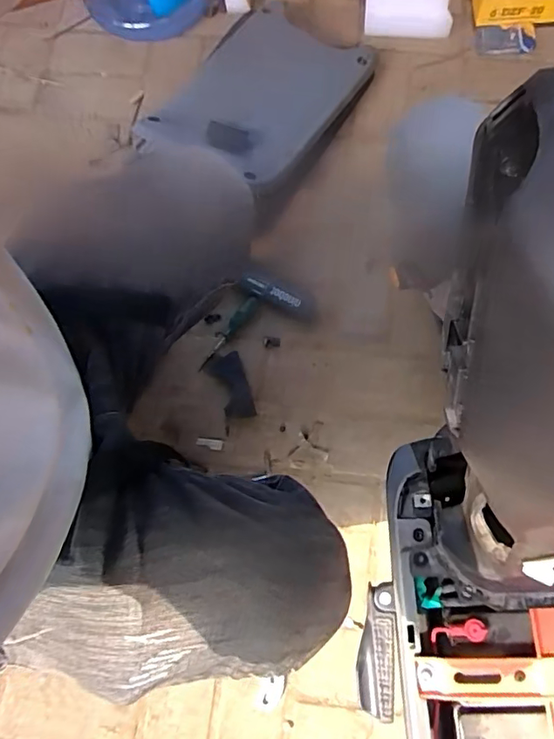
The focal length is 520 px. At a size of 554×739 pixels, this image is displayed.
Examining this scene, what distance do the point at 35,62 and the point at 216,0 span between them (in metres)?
0.369

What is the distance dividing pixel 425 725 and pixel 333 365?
49.0cm

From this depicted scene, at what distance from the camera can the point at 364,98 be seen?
0.914 metres

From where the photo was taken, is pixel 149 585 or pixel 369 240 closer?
pixel 149 585

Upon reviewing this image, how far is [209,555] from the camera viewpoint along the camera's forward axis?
1.314 feet

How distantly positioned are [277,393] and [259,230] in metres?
0.271

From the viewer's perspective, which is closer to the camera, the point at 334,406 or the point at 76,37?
the point at 334,406

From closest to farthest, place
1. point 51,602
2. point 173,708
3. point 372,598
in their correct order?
point 51,602, point 372,598, point 173,708

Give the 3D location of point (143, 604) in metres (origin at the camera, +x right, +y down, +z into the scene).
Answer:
(-0.097, 0.171, 0.390)

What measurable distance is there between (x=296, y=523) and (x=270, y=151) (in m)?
0.641

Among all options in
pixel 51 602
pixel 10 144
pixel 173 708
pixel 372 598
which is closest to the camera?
pixel 51 602

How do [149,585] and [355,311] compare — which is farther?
[355,311]

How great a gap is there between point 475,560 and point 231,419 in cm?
47.2

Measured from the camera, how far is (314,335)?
825 millimetres

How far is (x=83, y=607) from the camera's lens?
41.1 cm

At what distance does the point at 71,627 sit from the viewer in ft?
1.372

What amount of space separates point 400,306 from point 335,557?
500mm

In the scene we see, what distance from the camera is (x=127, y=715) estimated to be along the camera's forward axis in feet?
2.332

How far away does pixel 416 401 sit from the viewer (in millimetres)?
785

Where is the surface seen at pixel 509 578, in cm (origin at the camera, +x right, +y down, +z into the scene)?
(17.7, 15.9, 38.8)

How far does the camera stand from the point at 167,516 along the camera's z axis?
436 mm

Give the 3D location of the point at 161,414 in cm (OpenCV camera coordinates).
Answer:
(-17.7, 6.9, 81.8)

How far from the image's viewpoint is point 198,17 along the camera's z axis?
3.268ft
